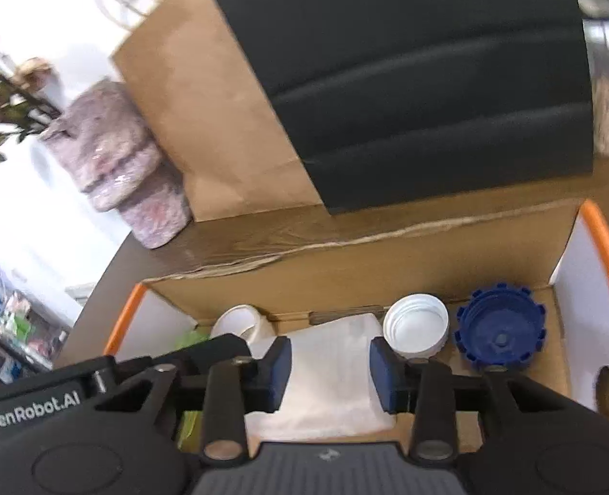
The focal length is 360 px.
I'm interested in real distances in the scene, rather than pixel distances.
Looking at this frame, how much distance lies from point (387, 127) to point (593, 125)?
17.1 centimetres

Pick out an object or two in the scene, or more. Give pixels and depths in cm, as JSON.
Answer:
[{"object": "white cap", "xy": [416, 325], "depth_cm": 20.3}, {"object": "blue cap", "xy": [500, 334], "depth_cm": 17.5}]

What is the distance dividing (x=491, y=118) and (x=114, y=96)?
427 mm

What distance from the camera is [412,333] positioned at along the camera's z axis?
20.1 cm

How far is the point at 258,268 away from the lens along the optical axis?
24.1 cm

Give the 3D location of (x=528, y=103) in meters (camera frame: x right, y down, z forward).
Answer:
(0.160, -0.107, 0.209)

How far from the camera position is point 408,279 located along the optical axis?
21.2 cm

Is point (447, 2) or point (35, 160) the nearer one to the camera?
point (447, 2)

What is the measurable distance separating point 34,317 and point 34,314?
0.043ft

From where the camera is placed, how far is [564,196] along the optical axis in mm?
223

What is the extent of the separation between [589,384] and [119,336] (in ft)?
1.028

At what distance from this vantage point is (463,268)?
0.195 meters

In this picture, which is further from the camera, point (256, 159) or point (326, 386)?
point (256, 159)

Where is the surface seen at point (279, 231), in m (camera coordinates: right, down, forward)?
(-0.026, -0.017, 0.369)

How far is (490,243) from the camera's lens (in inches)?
6.98

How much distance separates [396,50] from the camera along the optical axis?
218 mm

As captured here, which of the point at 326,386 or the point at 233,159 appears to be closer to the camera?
the point at 326,386

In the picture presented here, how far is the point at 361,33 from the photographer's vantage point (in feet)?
0.712
